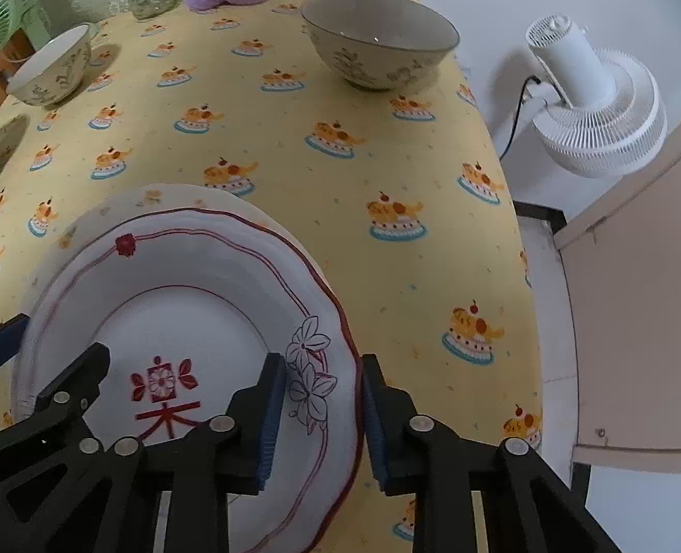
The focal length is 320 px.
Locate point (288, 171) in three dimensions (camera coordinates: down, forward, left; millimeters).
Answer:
(-71, 202, 34)

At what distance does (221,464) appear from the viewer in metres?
0.062

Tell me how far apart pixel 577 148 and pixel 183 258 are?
0.533 meters

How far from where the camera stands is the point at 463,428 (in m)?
0.158

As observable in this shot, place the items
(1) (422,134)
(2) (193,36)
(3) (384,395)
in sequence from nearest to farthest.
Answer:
(3) (384,395), (1) (422,134), (2) (193,36)

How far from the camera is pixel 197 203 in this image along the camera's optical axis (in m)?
0.134

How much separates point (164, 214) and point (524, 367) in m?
0.222

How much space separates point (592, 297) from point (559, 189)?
0.399 metres

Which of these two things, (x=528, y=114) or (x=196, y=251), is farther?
(x=528, y=114)

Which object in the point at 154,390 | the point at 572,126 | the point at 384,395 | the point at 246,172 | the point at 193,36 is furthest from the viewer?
the point at 572,126

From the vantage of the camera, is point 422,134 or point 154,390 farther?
point 422,134

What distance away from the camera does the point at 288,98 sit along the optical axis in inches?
8.97

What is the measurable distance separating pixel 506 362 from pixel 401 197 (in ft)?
0.413

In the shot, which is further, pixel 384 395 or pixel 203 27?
pixel 203 27

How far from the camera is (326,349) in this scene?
10.3cm

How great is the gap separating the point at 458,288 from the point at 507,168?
0.856 m

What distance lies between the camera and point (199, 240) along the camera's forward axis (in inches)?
4.88

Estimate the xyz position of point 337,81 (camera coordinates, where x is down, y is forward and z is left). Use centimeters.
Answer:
(-17.1, 24.1, 0.0)

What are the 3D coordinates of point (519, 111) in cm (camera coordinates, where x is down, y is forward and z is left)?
(-28.0, 42.7, -31.0)

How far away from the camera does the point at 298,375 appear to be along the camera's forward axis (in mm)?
107

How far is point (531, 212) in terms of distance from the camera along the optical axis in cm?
105.4

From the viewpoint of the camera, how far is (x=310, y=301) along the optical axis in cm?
11.0

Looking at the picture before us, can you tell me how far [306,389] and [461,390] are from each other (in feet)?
0.348
